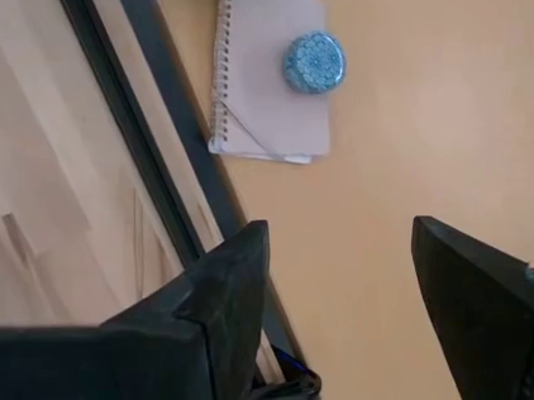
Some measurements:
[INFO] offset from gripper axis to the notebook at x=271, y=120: left 4 centimeters and down 4 centimeters
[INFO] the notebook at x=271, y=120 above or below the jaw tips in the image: above
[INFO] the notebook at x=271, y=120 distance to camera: 42 centimeters
